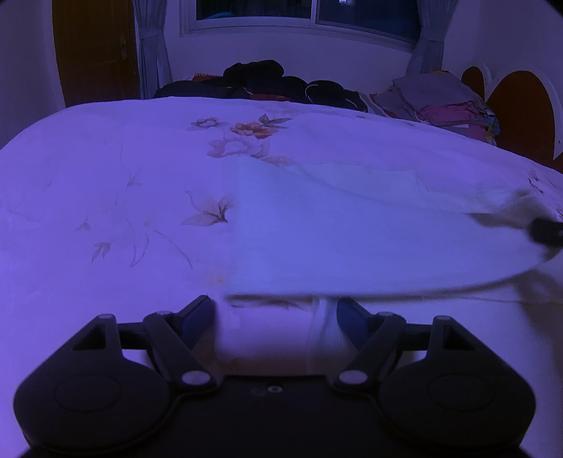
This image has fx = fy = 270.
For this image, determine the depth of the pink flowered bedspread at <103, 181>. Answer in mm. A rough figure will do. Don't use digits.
two hundred thirty millimetres

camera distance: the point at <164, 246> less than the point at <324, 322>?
no

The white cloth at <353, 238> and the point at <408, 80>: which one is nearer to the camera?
the white cloth at <353, 238>

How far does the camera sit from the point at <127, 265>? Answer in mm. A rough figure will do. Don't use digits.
one hundred sixty-two millimetres

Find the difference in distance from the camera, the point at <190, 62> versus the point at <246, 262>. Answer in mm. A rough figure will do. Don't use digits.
one thousand three hundred twenty-eight millimetres

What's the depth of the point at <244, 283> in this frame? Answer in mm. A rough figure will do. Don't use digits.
one hundred fifty-four millimetres

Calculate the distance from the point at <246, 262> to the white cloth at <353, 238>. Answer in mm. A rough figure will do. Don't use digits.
seventy-six millimetres

